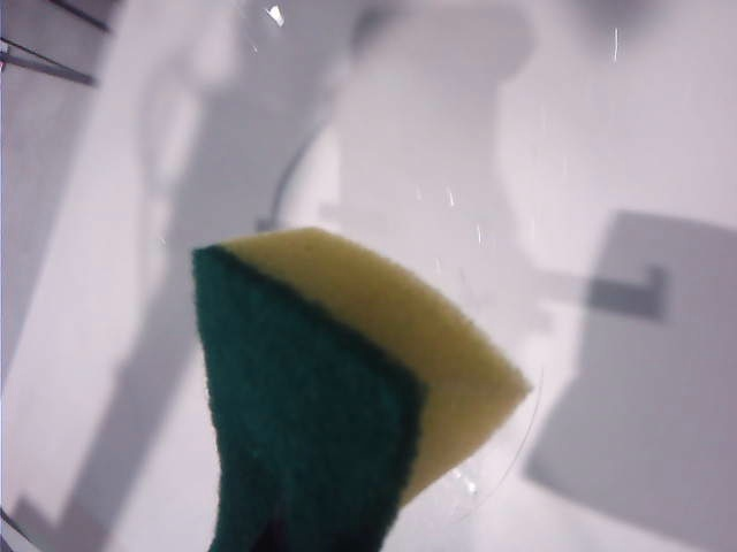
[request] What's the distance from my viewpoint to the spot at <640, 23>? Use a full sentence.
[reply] Looking through the camera, the spot at <640, 23> is about 18.6 cm away.
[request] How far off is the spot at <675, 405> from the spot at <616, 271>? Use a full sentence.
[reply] The Euclidean distance from the spot at <616, 271> to the spot at <675, 405> measures 4.6 cm.
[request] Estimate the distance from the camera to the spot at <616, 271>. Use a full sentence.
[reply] The distance between the lens and the spot at <616, 271> is 17.9 cm.
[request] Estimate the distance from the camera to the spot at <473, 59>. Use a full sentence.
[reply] The spot at <473, 59> sits 21.5 cm from the camera.
